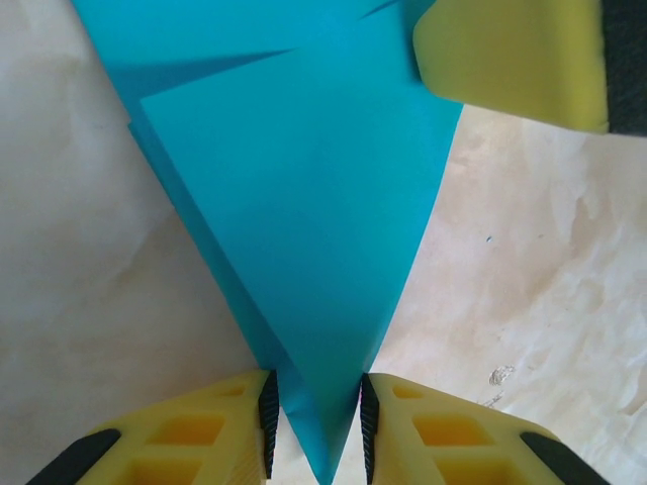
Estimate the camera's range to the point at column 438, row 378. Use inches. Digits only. 4.6
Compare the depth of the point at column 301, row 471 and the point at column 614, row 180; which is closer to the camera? point at column 301, row 471
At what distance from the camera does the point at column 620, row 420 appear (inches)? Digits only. 6.6
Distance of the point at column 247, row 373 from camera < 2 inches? no
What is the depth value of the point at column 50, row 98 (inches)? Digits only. 2.5
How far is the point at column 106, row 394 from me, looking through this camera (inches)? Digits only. 3.1
